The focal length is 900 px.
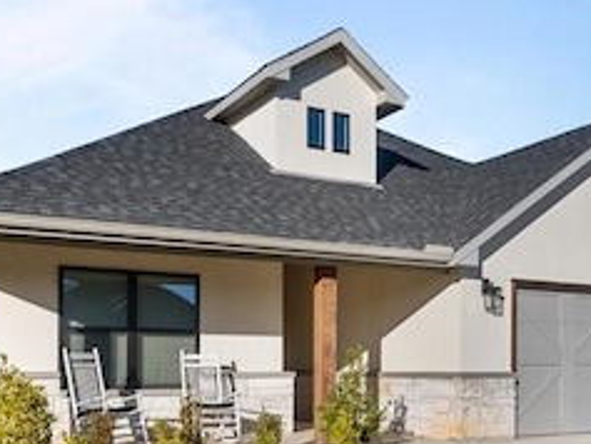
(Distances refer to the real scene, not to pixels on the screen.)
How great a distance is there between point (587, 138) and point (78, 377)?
28.5 ft

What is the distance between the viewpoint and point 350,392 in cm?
1024

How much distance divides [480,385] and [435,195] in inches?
143

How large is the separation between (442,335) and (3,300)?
6046mm

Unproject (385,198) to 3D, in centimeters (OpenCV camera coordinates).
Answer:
(144, -37, 1449)

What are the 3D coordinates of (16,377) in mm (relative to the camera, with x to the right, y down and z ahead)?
(-2651, 1483, 8476)

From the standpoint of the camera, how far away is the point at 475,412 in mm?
12551

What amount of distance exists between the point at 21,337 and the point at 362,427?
4.14 meters

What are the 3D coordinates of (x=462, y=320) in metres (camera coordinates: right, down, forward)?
(2.33, 1.38, 12.56)

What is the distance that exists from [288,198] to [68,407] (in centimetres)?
438

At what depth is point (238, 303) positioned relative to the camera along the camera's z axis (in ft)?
40.1

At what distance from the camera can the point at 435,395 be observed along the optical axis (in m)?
12.7

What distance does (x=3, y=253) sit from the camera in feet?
35.0

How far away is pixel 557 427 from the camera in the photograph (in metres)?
13.6

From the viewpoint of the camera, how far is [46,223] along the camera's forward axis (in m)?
9.55

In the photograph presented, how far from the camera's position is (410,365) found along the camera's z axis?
530 inches

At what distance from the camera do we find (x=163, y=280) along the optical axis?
11.7 m

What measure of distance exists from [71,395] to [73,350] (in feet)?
2.37
